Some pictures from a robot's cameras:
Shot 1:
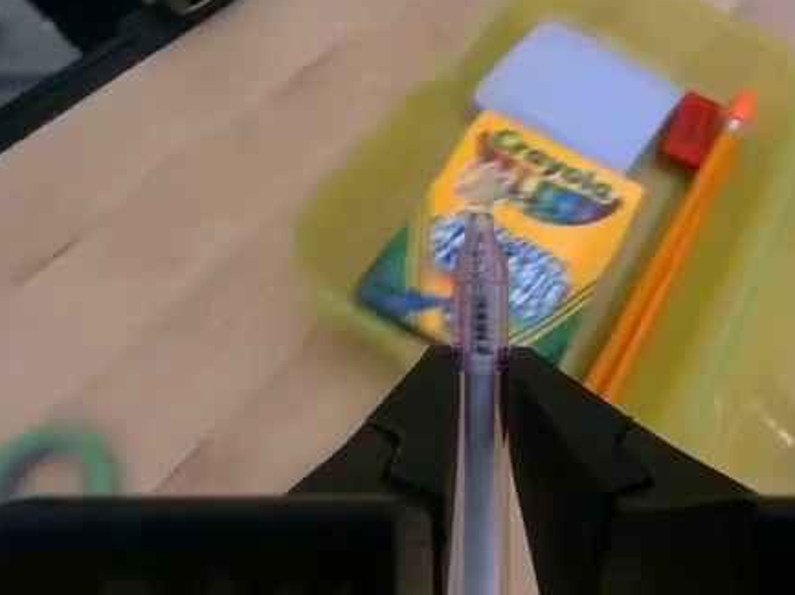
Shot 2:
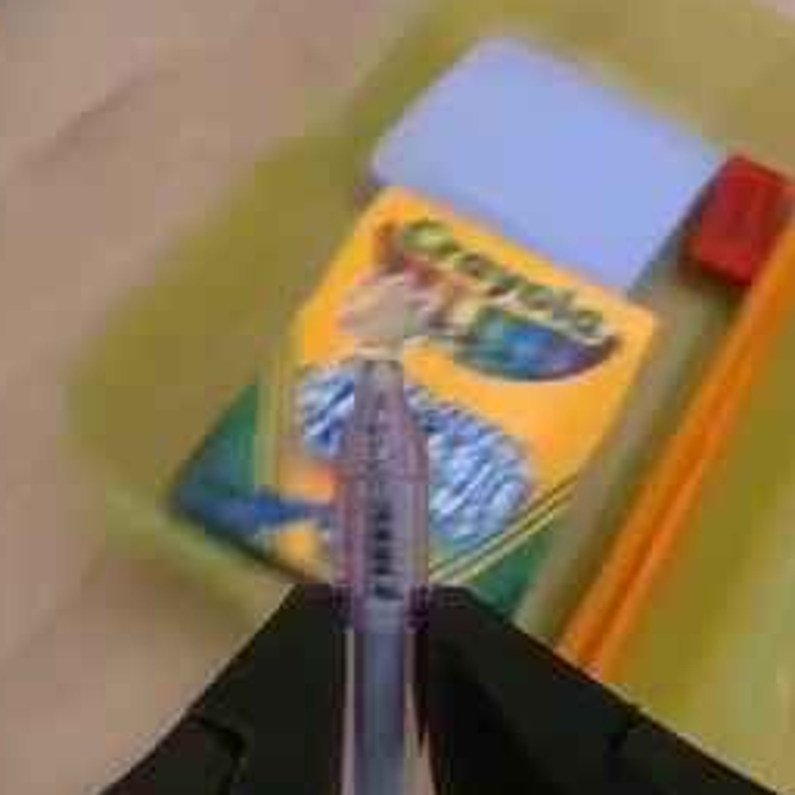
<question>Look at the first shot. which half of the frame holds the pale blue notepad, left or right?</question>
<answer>right</answer>
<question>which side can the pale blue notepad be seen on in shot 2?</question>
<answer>right</answer>
